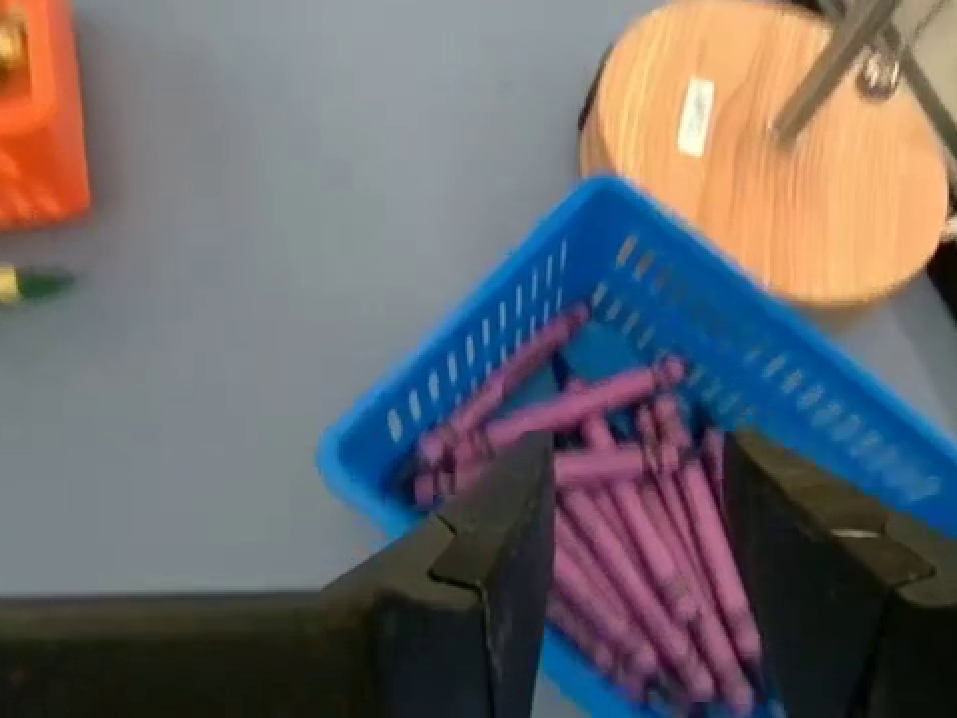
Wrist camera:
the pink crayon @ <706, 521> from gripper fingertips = 9.5 centimeters
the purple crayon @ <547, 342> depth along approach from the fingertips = 9.8 centimeters
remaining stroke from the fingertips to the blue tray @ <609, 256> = 10.4 centimeters
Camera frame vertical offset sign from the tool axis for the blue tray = Up
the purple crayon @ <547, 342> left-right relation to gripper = Left
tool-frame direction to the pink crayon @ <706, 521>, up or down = Down
